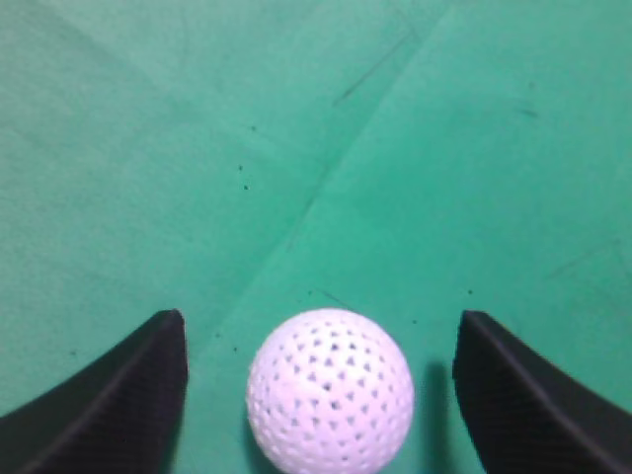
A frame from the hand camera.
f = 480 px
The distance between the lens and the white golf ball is 10.2 centimeters.
